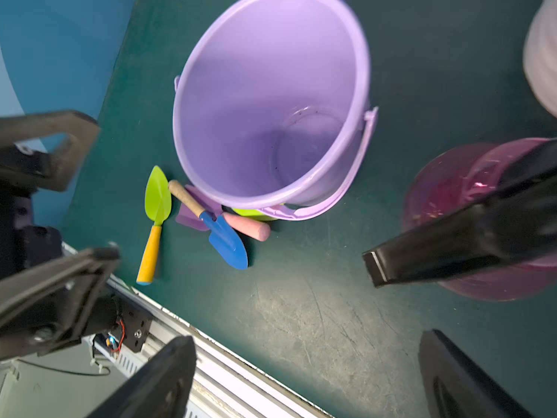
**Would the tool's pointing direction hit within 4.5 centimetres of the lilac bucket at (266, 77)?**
No

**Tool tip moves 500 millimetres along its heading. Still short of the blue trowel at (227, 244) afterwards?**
No

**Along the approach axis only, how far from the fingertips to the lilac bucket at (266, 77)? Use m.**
0.322 metres along the approach axis.

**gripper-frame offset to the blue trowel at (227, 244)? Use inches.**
The hand-frame displacement from the fingertips to the blue trowel at (227, 244) is 4.8 inches left, 6.1 inches down and 11.7 inches forward.

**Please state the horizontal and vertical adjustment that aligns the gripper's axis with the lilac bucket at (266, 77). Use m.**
It's 0.044 metres left and 0.085 metres up in the gripper's frame.

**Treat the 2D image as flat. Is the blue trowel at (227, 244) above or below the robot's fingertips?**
In the 2D image, the blue trowel at (227, 244) is above the robot's fingertips.

